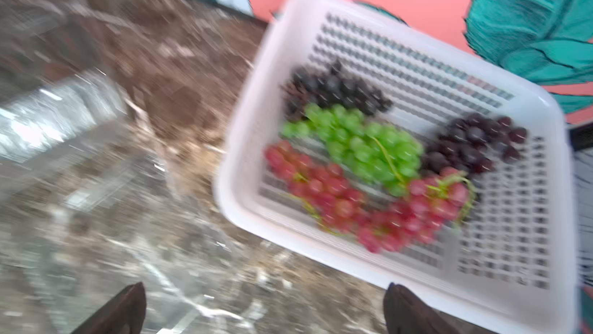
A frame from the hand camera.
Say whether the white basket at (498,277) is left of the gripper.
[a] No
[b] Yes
[a] No
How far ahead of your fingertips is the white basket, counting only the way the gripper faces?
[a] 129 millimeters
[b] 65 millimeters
[a] 129 millimeters
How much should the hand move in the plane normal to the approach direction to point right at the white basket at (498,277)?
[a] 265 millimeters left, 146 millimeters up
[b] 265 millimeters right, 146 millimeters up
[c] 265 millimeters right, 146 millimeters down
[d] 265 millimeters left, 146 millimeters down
[c] 265 millimeters right, 146 millimeters down
